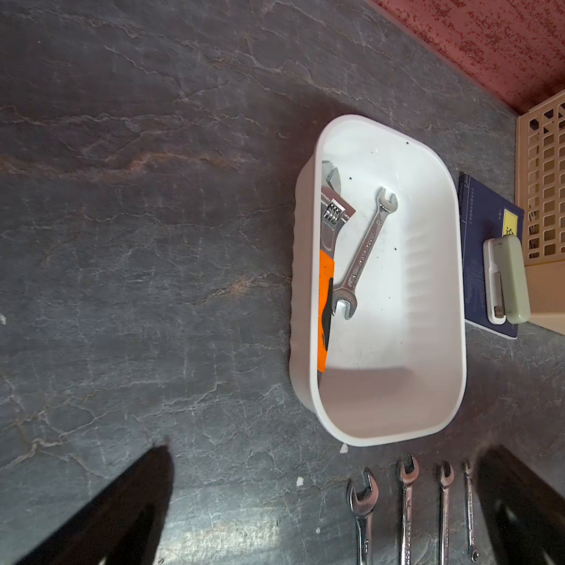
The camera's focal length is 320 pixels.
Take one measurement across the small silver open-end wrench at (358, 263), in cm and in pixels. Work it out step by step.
Physical size ≈ 12.2 cm
Opposite edges: (343, 301), (386, 198)
Size in the image = √((386 − 343)² + (301 − 198)²) = 112 px
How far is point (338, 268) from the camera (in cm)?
31.4
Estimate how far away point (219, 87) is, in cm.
28.0
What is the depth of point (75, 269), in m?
0.212
